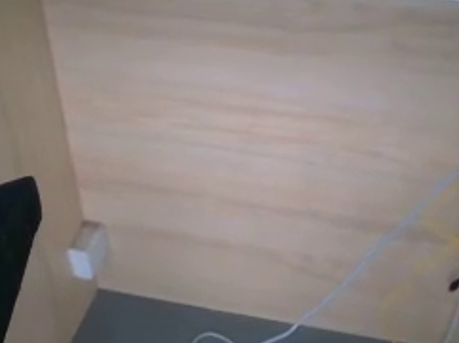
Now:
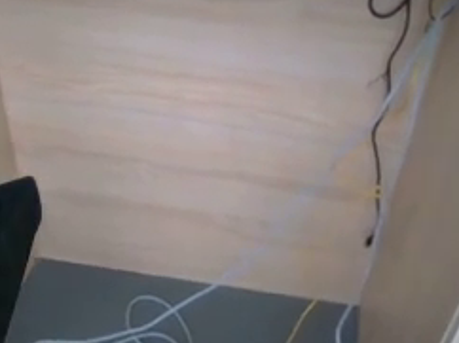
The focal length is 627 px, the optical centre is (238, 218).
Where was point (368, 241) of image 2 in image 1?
[454, 286]
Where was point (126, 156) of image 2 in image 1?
[193, 191]
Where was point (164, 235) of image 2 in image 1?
[230, 272]
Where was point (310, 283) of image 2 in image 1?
[385, 325]
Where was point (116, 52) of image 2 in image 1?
[187, 86]
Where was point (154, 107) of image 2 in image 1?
[225, 142]
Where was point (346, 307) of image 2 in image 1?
out of view
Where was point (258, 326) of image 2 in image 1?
out of view
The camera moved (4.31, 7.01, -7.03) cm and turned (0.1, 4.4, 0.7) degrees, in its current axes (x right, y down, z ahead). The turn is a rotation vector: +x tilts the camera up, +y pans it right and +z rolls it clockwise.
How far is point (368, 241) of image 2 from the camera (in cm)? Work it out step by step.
Match in image 1: (454, 286)
Lens distortion: small
Without the rotation = (454, 286) rotated by (-0.1, -4.4, -0.7) degrees = (402, 283)
Disparity in y = 283 − 241 = 42 px
Pixels from centre = 283 − 218 = 65 px
Depth = (focal length × move down − pixels from centre × move ahead) ÷ disparity = (627 × 7.01 − 65 × (-7.03)) ÷ 42 = (4395.27 − (-456.95)) ÷ 42 = 4852.22 ÷ 42 = 115.5 cm
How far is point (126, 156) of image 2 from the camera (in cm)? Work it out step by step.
Match in image 1: (193, 191)
Lens distortion: small
Without the rotation = (193, 191) rotated by (-0.1, -4.4, -0.7) degrees = (144, 193)
Disparity in y = 193 − 156 = 37 px
Pixels from centre = 193 − 218 = -25 px
Depth = (focal length × move down − pixels from centre × move ahead) ÷ disparity = (627 × 7.01 − (-25) × (-7.03)) ÷ 37 = (4395.27 − 175.75) ÷ 37 = 4219.52 ÷ 37 = 114.0 cm
